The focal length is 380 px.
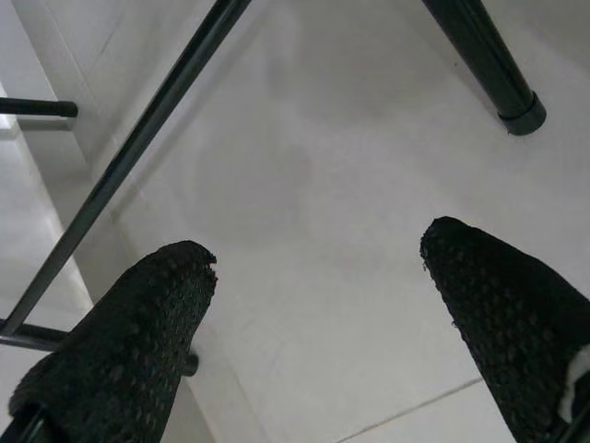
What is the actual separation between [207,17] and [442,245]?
232 mm

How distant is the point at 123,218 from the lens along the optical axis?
654mm

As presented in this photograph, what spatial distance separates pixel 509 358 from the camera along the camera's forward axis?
6.7 centimetres

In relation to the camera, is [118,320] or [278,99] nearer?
[118,320]

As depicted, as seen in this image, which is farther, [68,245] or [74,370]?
[68,245]

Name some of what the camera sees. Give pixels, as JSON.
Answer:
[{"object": "black chair legs", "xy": [484, 65]}]

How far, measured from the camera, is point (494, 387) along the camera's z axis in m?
0.072

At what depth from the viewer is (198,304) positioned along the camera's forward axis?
9.0 cm

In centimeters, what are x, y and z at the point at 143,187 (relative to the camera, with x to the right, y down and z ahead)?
(-25.1, -5.3, 61.3)

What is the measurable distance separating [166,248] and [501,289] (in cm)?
7.3

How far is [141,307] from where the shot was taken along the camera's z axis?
0.218 feet

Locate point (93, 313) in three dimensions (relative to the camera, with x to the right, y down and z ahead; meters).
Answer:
(-0.036, 0.016, 0.066)

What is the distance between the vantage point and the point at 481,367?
0.256ft

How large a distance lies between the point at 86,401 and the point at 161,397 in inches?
0.69

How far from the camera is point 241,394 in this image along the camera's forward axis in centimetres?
54.0

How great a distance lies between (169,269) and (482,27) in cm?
23.2

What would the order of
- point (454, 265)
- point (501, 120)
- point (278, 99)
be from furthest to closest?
point (278, 99) → point (501, 120) → point (454, 265)

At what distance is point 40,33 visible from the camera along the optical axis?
81.3cm
